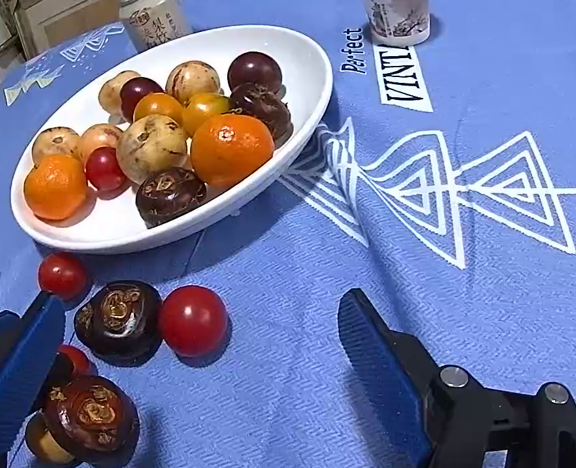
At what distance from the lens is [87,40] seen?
1.754 feet

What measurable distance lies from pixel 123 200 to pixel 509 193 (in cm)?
24.1

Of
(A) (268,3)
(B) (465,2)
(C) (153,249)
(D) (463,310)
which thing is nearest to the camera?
(D) (463,310)

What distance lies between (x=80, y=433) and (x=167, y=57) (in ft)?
1.101

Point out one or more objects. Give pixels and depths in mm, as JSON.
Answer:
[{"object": "white plate", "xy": [305, 69], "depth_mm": 274}]

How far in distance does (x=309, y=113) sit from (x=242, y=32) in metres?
0.147

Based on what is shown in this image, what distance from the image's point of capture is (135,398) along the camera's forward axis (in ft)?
0.574

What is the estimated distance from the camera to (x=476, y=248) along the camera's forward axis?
0.599ft

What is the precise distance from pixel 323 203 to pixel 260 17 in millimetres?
297

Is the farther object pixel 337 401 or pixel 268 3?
pixel 268 3

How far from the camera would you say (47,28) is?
3.887 ft

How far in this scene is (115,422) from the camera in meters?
0.143

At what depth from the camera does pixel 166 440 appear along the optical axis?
159 millimetres

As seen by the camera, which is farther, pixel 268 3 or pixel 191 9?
pixel 191 9

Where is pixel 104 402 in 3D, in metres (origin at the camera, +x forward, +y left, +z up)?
(0.144, 0.072, -0.072)

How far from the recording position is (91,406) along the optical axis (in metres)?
0.141

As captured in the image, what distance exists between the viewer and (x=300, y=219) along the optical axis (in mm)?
223

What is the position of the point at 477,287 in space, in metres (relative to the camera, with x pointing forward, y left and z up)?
(0.171, -0.088, -0.026)
